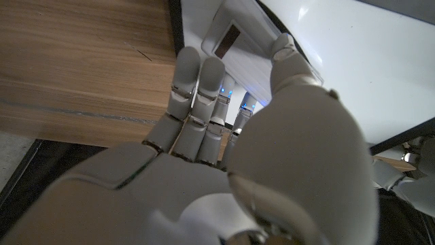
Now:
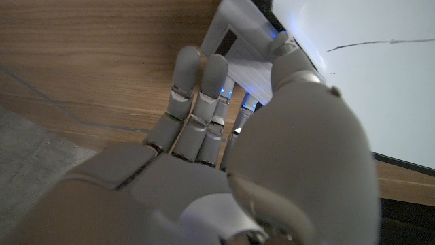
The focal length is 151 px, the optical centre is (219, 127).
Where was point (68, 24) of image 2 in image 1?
out of view
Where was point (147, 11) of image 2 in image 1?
out of view
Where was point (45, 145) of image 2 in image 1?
out of view
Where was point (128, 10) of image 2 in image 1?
out of view
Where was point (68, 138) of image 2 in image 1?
out of view
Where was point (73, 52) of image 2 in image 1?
out of view
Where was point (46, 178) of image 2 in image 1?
out of view
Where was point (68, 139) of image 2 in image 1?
out of view
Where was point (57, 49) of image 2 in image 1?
out of view
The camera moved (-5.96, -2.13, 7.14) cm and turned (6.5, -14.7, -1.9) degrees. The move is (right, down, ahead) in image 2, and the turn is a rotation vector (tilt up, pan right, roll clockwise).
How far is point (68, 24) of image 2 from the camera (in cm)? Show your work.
Match in image 1: out of view, so can't triangulate
Depth ≈ 16.9 cm
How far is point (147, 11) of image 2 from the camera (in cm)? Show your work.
Match in image 1: out of view, so can't triangulate
Depth ≈ 13.8 cm
